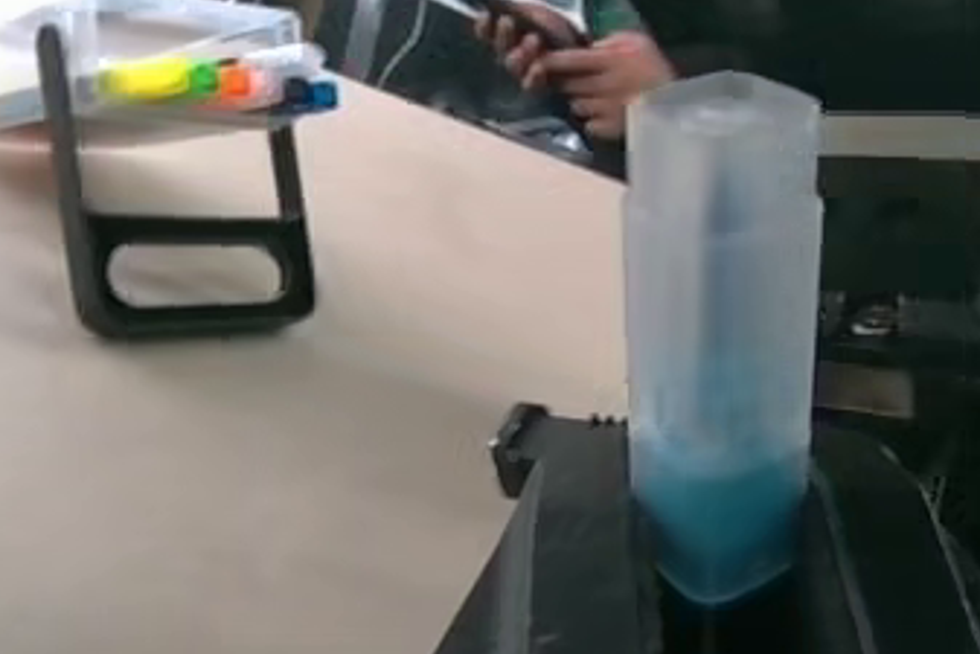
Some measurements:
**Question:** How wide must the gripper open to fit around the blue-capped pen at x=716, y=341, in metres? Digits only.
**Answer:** 0.012

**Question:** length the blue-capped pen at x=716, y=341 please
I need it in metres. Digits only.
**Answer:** 0.033

